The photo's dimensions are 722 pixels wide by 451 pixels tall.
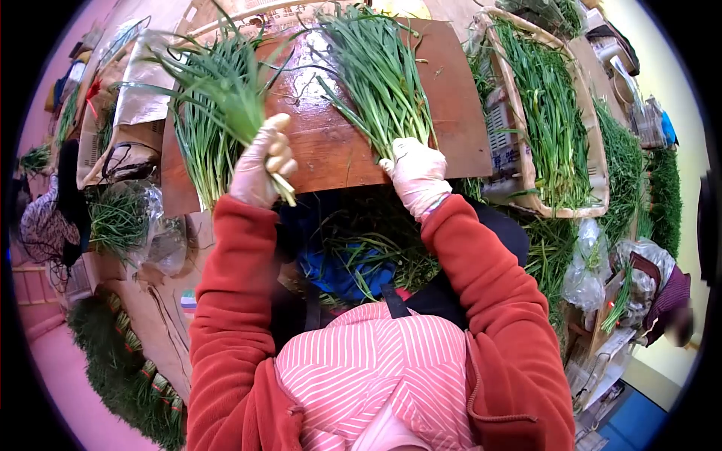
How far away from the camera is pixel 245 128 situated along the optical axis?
9.77 inches

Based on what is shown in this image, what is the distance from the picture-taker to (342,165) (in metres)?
0.41

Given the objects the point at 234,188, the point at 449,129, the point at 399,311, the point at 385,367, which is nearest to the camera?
the point at 385,367

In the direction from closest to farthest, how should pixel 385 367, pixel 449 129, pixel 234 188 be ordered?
pixel 385 367
pixel 234 188
pixel 449 129

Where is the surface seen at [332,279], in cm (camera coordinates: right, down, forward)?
(-9.3, 15.2, 67.2)

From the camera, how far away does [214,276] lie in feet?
0.79

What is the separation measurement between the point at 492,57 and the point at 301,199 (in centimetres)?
72.2

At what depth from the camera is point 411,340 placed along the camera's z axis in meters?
0.22

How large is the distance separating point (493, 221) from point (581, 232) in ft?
3.01

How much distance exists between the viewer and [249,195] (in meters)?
0.25

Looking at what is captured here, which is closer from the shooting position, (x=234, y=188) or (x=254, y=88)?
(x=234, y=188)

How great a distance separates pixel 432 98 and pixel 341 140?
0.20 metres

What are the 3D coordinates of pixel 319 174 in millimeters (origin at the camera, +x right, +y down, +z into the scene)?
(-81, -98, 410)

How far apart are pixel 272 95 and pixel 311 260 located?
449mm

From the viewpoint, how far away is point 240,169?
24.3 cm

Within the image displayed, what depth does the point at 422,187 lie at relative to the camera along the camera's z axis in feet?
0.97

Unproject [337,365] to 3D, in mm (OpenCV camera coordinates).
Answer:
(-27, 135, 198)

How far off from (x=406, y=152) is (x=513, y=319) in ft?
0.85

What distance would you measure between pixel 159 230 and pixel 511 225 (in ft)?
3.41

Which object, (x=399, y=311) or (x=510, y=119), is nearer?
(x=399, y=311)

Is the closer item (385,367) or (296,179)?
(385,367)

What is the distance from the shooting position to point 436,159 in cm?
30.0

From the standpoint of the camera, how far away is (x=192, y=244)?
2.479 feet
